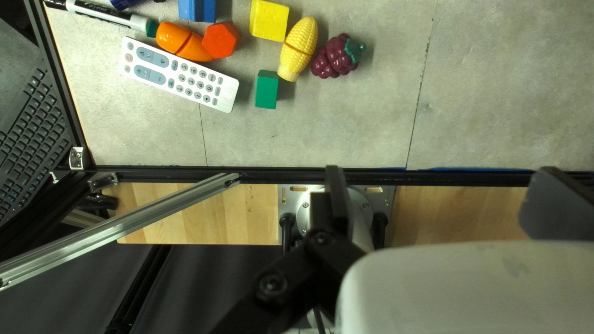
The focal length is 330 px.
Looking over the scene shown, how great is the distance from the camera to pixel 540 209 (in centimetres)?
13.9

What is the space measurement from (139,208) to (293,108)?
0.239m

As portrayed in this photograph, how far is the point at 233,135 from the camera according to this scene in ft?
1.594

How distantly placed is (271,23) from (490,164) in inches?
15.21

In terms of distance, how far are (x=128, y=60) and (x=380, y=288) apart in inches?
17.47

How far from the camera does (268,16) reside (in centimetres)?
38.3

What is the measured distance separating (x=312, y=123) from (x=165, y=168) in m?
0.237

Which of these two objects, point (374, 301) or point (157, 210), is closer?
point (374, 301)

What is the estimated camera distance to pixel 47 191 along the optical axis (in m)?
0.433

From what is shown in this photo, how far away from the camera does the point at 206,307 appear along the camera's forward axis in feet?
3.190

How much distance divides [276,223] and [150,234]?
0.223 metres

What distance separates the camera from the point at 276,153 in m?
0.500

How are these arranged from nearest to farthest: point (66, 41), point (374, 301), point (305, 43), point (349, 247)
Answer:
point (374, 301) < point (349, 247) < point (305, 43) < point (66, 41)

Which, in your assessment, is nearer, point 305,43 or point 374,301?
point 374,301

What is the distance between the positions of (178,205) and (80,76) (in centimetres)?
22.0

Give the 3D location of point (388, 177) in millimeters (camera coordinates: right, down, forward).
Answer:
(141, 16, 508)

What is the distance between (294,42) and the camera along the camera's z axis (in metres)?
0.391

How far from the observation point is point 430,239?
22.94 inches

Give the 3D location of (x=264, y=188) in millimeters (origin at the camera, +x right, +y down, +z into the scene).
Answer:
(-52, 34, 531)

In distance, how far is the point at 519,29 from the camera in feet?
1.367

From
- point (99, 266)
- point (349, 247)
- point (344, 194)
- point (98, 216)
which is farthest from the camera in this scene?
point (99, 266)

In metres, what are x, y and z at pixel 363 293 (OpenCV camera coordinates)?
(0.015, 0.027, 0.071)

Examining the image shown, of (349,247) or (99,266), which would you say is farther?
(99,266)
